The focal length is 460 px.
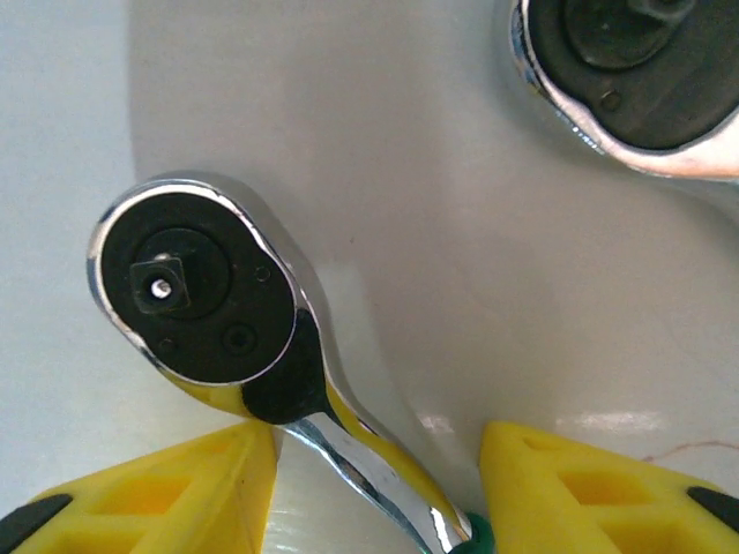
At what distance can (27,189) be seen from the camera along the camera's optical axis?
72mm

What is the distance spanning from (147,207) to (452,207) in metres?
0.046

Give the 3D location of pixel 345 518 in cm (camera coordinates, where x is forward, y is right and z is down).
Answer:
(9.8, -0.5, 5.3)

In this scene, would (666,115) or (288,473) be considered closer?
(666,115)

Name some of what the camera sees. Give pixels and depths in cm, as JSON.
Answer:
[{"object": "ratchet wrench", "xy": [196, 289], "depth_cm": 6.8}]

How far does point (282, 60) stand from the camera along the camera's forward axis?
0.065 meters

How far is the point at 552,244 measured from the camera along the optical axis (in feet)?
0.247

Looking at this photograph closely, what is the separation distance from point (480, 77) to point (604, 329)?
0.049 metres

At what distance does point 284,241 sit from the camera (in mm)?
75

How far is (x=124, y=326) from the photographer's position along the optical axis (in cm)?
6.9

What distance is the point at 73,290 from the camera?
0.078 m

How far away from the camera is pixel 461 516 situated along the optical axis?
93mm

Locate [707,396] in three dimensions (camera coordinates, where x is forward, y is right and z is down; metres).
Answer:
(0.086, 0.065, 0.023)

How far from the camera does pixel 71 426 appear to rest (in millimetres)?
89

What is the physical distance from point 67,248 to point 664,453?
0.119 metres

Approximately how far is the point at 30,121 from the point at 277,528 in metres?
0.090

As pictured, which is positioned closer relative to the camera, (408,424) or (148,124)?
(148,124)

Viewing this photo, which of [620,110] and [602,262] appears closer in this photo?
[620,110]
